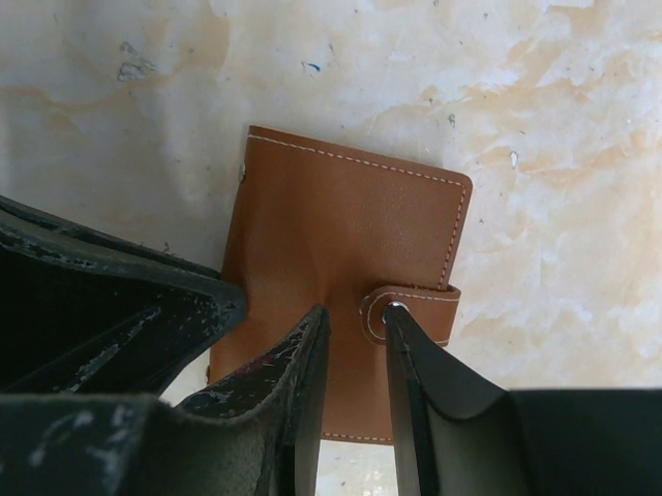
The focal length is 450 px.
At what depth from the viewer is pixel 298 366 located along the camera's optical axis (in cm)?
9.5

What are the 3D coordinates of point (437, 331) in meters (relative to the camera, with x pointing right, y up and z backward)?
(0.039, -0.031, -0.162)

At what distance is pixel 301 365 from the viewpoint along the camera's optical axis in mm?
97

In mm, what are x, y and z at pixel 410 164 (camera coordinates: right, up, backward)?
(28, 29, -153)

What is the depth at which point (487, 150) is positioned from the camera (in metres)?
0.17

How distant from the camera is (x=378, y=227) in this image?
0.16 metres

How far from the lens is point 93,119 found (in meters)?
0.15

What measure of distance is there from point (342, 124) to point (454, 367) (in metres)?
0.10

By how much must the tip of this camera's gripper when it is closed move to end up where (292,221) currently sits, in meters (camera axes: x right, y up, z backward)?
(-0.022, 0.030, -0.005)

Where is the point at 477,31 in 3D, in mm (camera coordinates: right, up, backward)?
(54, 79, -159)

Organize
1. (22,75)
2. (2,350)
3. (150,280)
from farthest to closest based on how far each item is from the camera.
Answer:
1. (22,75)
2. (150,280)
3. (2,350)

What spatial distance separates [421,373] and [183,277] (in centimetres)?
7.0

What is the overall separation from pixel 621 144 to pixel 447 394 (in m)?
0.16

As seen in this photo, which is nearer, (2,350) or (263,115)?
(2,350)

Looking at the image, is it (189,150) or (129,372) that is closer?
(129,372)

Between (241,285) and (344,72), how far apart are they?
8.2 cm

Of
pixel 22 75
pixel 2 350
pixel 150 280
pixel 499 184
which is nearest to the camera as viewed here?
pixel 2 350

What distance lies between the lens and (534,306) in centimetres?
18.5

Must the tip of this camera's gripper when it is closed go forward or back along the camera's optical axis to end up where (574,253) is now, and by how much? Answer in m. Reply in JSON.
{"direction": "forward", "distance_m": 0.034}

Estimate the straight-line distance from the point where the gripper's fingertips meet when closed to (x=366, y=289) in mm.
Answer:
13

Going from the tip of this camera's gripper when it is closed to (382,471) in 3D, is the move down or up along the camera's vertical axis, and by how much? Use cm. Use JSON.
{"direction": "down", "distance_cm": 7.7}

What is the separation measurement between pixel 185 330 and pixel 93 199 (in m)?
0.06

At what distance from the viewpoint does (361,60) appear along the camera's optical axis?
0.16m

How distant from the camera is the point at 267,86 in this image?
15.4cm

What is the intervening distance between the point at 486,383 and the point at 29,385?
3.63 inches

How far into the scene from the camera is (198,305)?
130 mm

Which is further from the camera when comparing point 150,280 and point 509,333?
point 509,333
